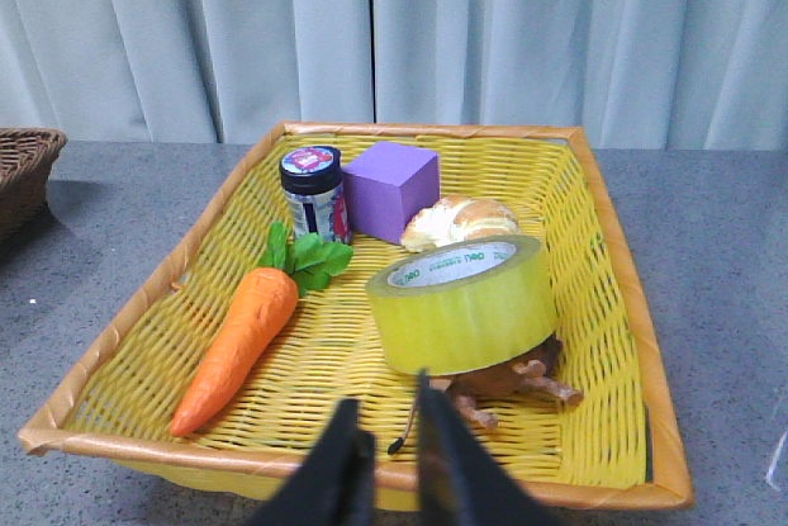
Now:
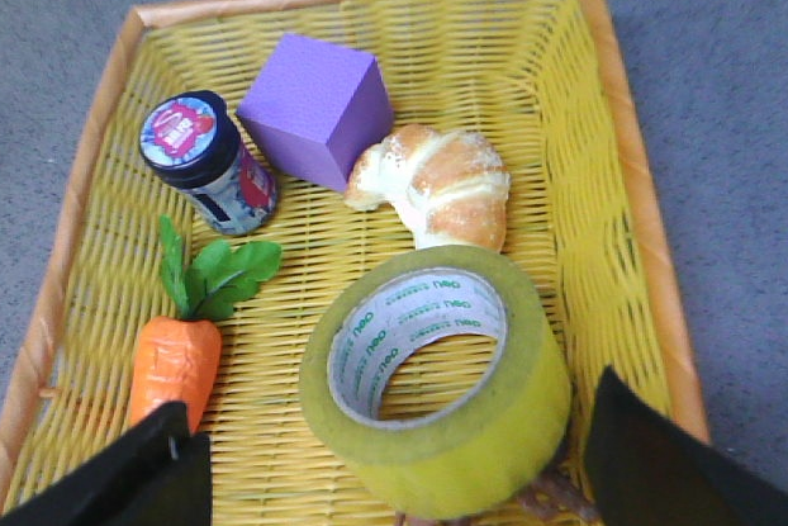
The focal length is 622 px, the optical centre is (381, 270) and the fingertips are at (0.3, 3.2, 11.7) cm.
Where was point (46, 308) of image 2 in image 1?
[188, 242]
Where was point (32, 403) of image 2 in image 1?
[166, 286]
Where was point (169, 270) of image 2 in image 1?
[271, 251]
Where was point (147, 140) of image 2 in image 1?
[286, 162]
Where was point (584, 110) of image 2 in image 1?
[574, 202]
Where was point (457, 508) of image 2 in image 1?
[470, 355]
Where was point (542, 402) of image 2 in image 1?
[535, 287]
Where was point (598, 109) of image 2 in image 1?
[583, 195]
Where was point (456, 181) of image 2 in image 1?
[485, 217]
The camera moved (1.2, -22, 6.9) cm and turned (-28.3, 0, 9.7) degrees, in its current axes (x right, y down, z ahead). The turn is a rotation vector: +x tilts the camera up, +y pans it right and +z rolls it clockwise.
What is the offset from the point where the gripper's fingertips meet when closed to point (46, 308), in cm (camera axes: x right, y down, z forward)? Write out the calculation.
In image 1: (188, 242)
Lens distortion: small
With the camera's turn undone = (188, 242) rotated by (28.3, 0, -9.7) degrees = (128, -58)
Shift in y = -58 − 308 = -366 px
Pixels from centre = -58 − 270 = -328 px
Depth = (focal length × move down − pixels from centre × move ahead) / shift = (622 × (-22) − (-328) × 6.9) / (-366) = (-13684 − (-2263.2)) / (-366) = -11420.8 / (-366) = 31.2 cm
Right of the camera ≈ -16.6 cm
Down from the camera ≈ 1.9 cm
From the fingertips = (right, down, depth) − fingertips = (-16.6, 1.9, 31.2) − (0.3, 3.2, 11.7) = (-16.9, -1.3, 19.5) cm
Between the fingers? no
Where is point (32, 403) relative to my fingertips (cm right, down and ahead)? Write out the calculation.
In image 1: (166, 286)
Lens distortion: small
With the camera's turn undone = (166, 286) rotated by (28.3, 0, -9.7) degrees = (122, 0)
Shift in y = 0 − 403 = -403 px
Pixels from centre = 0 − 270 = -270 px
Depth = (focal length × move down − pixels from centre × move ahead) / shift = (622 × (-22) − (-270) × 6.9) / (-403) = (-13684 − (-1863)) / (-403) = -11821 / (-403) = 29.3 cm
Right of the camera ≈ -16.2 cm
Down from the camera ≈ 6.2 cm
From the fingertips = (right, down, depth) − fingertips = (-16.2, 6.2, 29.3) − (0.3, 3.2, 11.7) = (-16.5, 3.0, 17.6) cm
Between the fingers? no
